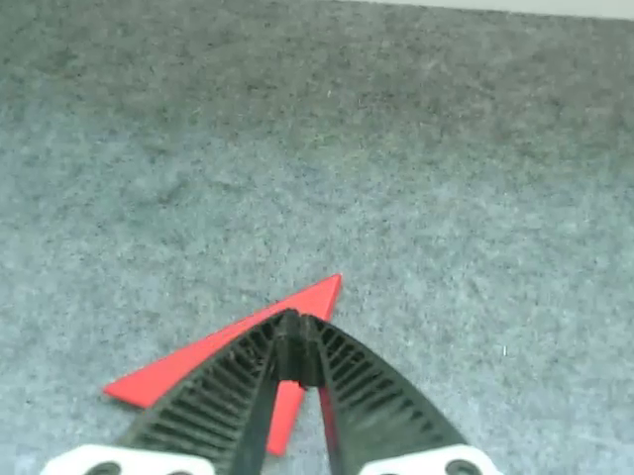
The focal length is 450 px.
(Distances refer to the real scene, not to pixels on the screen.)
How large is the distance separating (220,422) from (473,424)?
109 millimetres

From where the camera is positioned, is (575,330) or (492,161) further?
(492,161)

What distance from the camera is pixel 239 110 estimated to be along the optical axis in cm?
23.1

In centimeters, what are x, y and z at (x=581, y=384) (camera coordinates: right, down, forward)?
(9.3, 5.4, 16.5)

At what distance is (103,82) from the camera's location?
0.24 meters

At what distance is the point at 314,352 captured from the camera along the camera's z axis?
111 millimetres

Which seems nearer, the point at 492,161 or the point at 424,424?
the point at 424,424

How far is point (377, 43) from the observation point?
9.82 inches

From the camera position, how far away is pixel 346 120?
0.23 metres

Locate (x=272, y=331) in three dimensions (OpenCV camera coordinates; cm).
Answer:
(-1.5, 2.4, 11.5)

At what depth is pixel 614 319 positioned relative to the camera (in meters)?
0.17

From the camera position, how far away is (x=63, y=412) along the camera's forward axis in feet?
0.55

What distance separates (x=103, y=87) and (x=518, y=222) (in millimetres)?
222

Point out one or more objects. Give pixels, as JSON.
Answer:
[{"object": "red triangle", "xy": [179, 371]}]

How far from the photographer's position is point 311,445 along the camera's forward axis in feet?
0.52

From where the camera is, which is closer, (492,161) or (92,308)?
(92,308)

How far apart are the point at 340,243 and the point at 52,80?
187 mm

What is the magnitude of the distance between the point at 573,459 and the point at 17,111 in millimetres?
298
